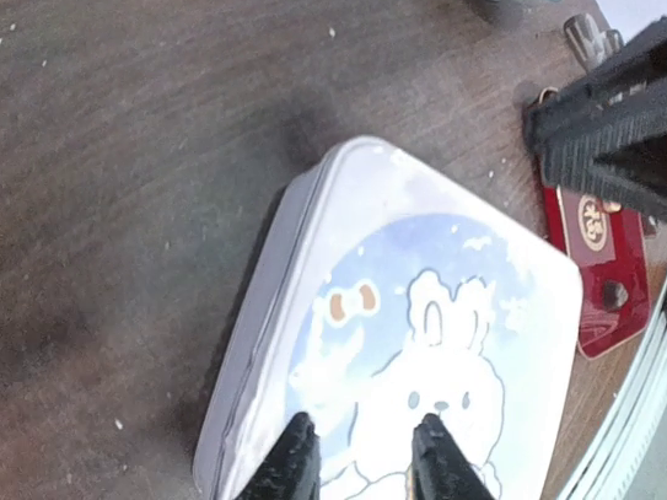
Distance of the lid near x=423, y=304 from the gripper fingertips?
3.5 in

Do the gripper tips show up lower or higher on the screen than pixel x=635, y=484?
higher

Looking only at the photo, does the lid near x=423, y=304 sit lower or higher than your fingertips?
higher

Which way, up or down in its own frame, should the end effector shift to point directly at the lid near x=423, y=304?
down

